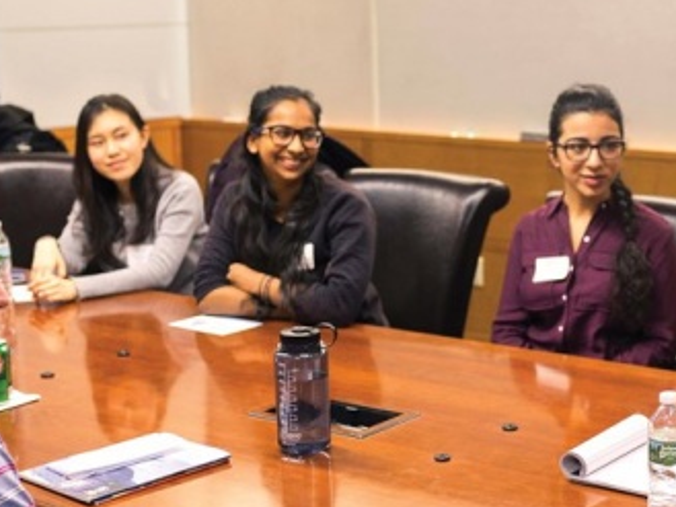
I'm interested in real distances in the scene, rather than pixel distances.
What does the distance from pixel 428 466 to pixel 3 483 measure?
80 cm

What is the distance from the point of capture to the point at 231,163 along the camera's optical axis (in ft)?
13.3

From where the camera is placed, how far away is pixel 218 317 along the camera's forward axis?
11.8ft

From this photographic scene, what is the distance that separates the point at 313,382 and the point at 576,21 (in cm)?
347

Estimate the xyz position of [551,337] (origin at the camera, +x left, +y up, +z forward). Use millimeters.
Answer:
(-517, -204, 3527)

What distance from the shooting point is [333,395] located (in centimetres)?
287

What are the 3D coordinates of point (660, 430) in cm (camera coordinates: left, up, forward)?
(-47, -26, 210)

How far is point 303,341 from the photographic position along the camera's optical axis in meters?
2.48

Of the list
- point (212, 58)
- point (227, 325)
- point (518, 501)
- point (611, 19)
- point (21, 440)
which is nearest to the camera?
point (518, 501)

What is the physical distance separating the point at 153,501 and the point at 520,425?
687mm

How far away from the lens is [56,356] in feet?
10.7

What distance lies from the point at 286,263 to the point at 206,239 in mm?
334

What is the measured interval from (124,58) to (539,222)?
3.57 metres

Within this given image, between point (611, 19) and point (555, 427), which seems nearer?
point (555, 427)

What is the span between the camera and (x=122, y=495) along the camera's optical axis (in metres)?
2.34

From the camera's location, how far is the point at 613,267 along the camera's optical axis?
3404 mm

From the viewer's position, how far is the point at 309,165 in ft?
12.1

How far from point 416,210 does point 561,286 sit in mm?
494

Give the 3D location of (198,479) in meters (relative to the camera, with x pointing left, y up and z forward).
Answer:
(0.23, -0.37, 2.40)

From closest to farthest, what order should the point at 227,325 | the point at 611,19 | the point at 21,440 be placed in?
the point at 21,440 → the point at 227,325 → the point at 611,19

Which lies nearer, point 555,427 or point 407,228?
point 555,427

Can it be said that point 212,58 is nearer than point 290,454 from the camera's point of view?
No

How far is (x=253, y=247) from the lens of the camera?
3725 mm
